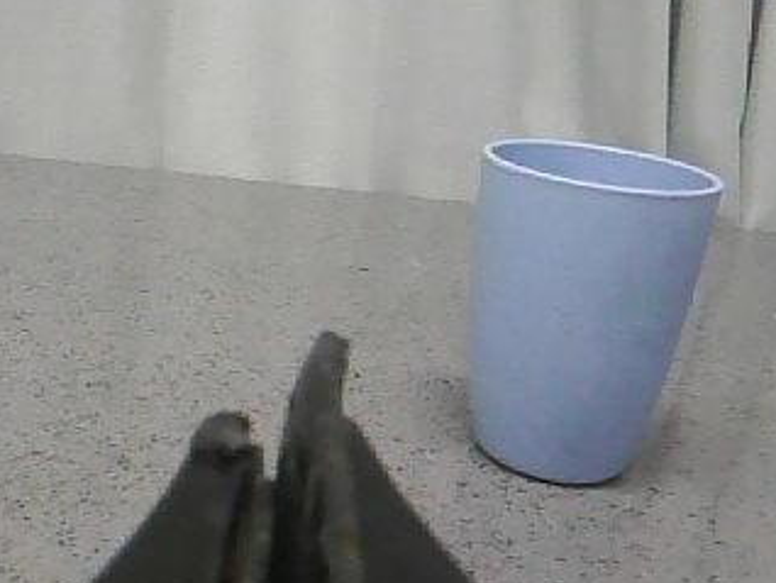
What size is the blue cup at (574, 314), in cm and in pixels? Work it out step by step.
Real size ≈ 12.2 cm
Opposite edges: (541, 479), (608, 146)
Size in the image = √((608 - 541)² + (479 - 146)²) = 340 px
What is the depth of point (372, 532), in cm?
9.1
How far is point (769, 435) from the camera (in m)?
0.47
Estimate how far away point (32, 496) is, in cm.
35.6
